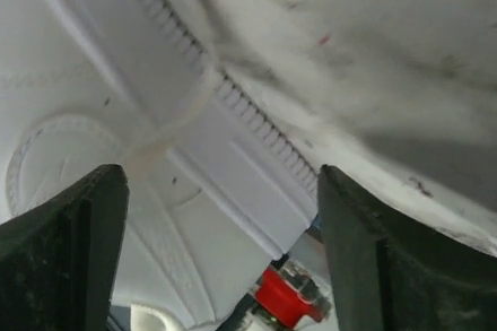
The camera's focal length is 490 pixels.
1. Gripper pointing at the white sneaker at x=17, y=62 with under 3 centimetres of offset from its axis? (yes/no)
No.
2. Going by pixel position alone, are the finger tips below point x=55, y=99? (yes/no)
Yes.
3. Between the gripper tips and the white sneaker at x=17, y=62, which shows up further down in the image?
The gripper tips.
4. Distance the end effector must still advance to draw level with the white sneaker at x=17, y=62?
14 millimetres.
